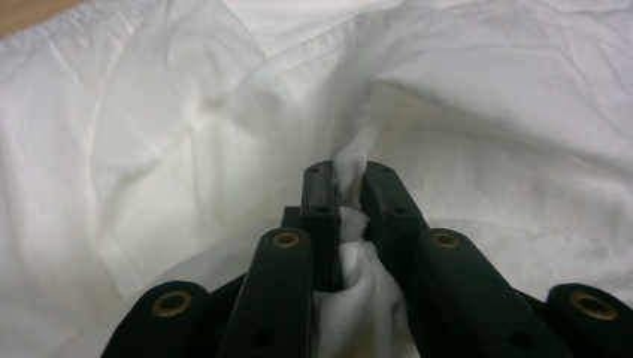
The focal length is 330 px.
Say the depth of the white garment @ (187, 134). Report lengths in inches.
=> 6.6 inches.
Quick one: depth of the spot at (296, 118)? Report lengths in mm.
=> 175 millimeters.
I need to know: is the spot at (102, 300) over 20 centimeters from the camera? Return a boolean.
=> False
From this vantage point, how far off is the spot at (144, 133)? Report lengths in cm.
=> 16.5 centimeters.
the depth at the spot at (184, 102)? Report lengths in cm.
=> 17.4 centimeters.
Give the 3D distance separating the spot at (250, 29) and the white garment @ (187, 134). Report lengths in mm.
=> 84 millimeters.
